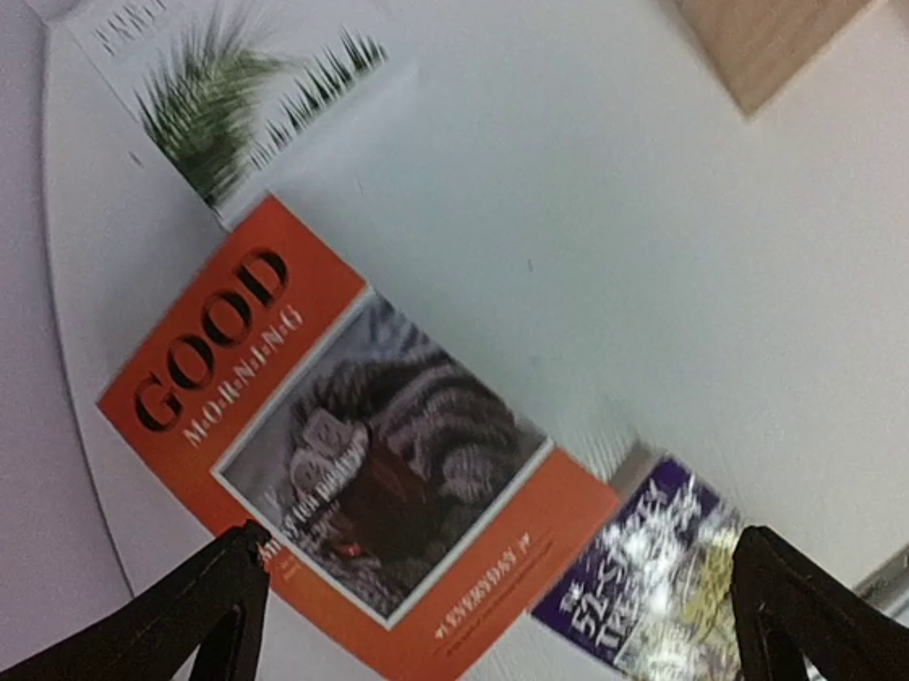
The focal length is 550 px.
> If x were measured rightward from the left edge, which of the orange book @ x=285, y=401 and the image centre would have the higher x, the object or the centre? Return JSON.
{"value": "the centre"}
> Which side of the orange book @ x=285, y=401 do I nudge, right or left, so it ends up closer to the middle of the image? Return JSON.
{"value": "left"}
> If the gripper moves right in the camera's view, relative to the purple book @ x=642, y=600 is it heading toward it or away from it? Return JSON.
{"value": "toward it"}
